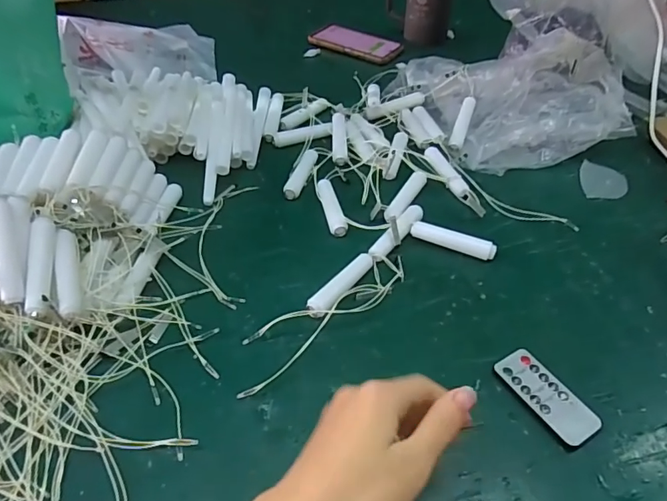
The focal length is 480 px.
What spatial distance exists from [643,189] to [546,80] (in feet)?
0.650

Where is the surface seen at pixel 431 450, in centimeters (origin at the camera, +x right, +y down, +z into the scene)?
(5.2, 10.6, 25.7)

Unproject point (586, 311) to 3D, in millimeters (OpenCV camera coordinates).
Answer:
(244, 59, 465)

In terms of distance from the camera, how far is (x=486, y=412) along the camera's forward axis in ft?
1.275

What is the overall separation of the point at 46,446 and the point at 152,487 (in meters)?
0.091

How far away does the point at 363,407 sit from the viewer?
269 mm

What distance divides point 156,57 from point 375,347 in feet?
1.977

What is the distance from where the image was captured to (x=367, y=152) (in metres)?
0.628

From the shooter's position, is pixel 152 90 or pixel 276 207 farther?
pixel 152 90

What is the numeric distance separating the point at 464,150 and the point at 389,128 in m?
0.107

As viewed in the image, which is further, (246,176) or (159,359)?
(246,176)

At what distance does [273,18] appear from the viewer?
101.8cm

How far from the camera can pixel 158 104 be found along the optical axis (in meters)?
0.625

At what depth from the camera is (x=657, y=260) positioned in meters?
0.521

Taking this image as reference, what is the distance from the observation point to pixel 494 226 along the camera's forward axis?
0.551 metres

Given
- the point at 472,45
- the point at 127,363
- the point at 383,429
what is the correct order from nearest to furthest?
the point at 383,429 → the point at 127,363 → the point at 472,45

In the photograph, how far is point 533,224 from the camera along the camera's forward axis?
55.7cm

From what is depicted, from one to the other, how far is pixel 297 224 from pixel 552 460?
0.335 meters

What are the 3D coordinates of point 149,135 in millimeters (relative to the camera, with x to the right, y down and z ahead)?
(-228, -142, 597)

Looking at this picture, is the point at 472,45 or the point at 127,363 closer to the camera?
the point at 127,363

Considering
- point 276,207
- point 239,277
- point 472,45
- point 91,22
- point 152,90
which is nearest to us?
point 239,277

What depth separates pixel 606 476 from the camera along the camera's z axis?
0.359 meters

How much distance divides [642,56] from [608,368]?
60.6cm
